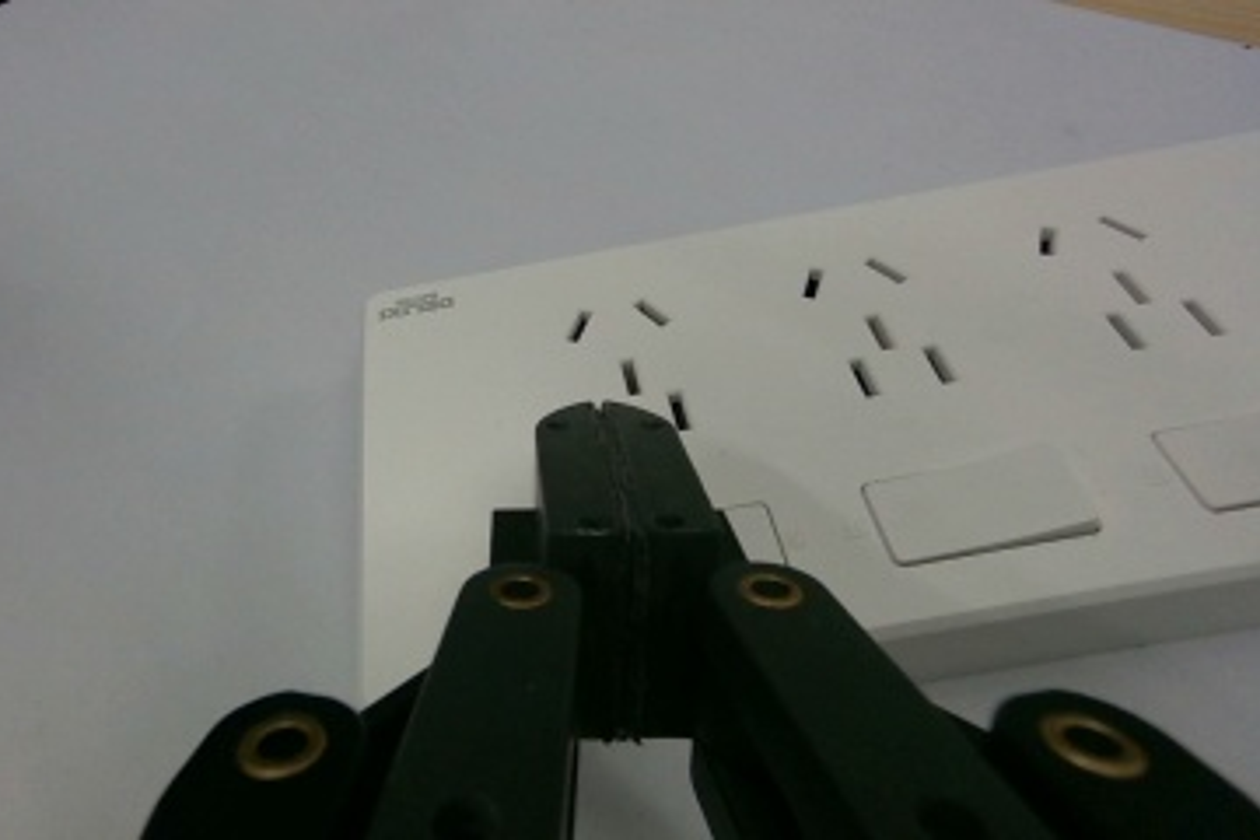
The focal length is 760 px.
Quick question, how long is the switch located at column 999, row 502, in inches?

Roughly 1.2 inches

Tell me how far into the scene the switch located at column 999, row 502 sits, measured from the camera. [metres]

Roughly 0.110 metres

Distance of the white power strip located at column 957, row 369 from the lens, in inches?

Roughly 4.9 inches

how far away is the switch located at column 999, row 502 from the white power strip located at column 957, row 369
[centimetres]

Roughly 2.5 centimetres

